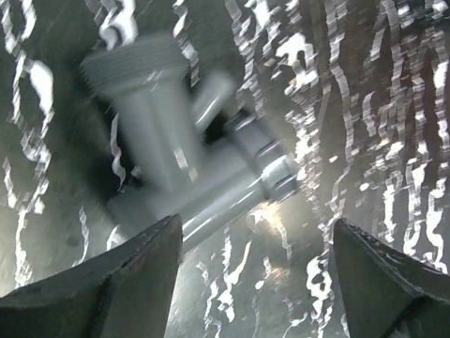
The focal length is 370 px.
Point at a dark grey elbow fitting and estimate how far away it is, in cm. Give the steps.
Position in the image: (213, 183)
Endpoints: (127, 46), (222, 226)
Size in the image = sqrt((222 - 127)^2 + (226 - 46)^2) = 204 px
Actual size ≈ 11.4 cm
Depth = focal length * actual size / size in the image = 370 * 11.4 / 204 = 20.7 cm
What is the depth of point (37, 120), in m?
0.21
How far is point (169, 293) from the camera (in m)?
0.13
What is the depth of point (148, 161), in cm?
20.7
